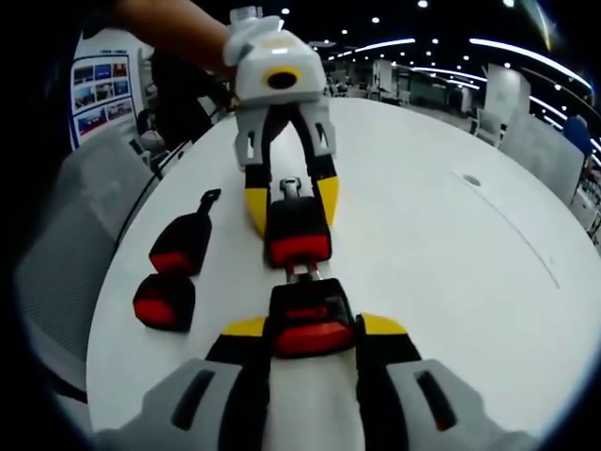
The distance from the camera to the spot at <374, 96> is 173.1in.
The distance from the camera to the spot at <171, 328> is 4.2in.
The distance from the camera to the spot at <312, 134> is 6.5in.
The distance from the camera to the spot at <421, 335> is 4.2in.
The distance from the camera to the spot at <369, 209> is 8.4in.
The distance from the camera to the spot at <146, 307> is 4.0in.
